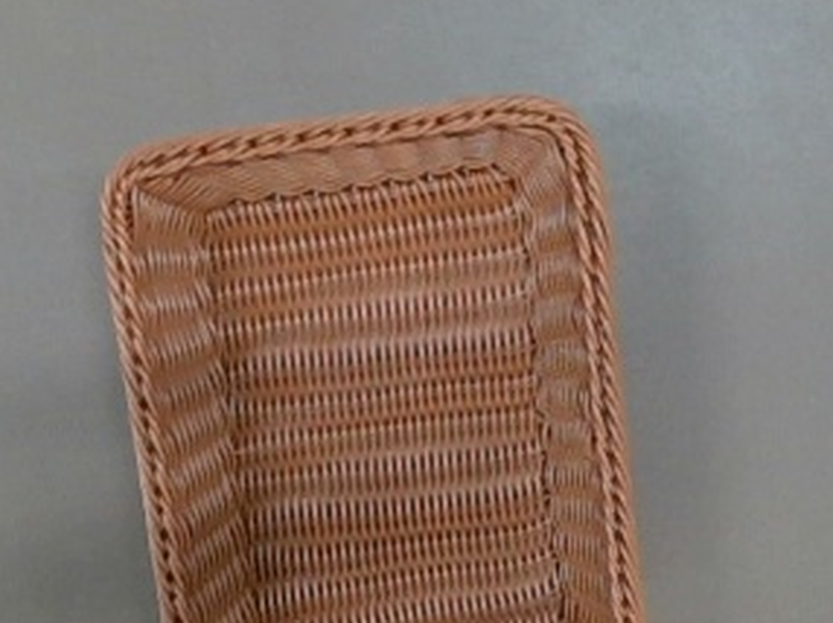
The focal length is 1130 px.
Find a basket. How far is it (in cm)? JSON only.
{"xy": [362, 304], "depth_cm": 61.1}
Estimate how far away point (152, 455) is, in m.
0.57
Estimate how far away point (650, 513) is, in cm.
62.7
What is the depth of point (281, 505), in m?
0.63
